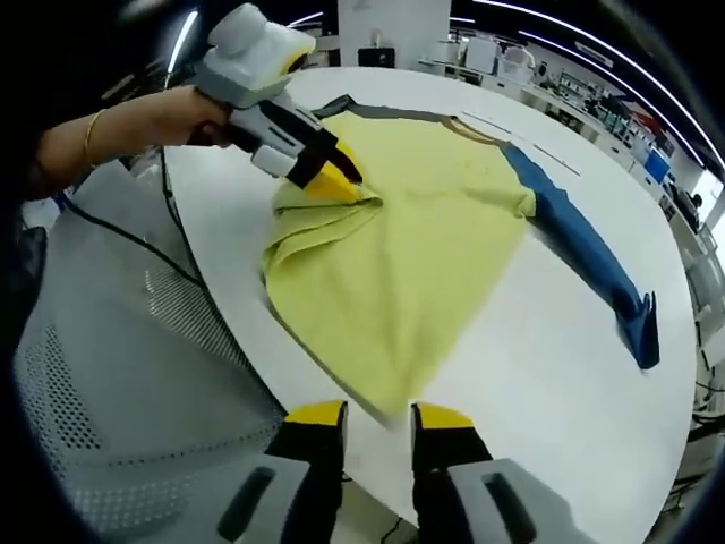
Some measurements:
Report the depth value at the point at <485, 268>. (in cm) Just the number.
Answer:
17.6
Report the depth value at the point at <495, 169>. (in cm) Just the number.
Answer:
25.6
Report the depth value at the point at <321, 170>. (in cm) Just the number.
Answer:
16.7
Report the depth value at the point at <537, 401>. (in cm) Just the number.
Answer:
12.5
Report the depth value at the point at <275, 264>. (in cm) Just the number.
Answer:
17.8
Report the depth value at the point at <337, 188>. (in cm) Just the number.
Answer:
18.4
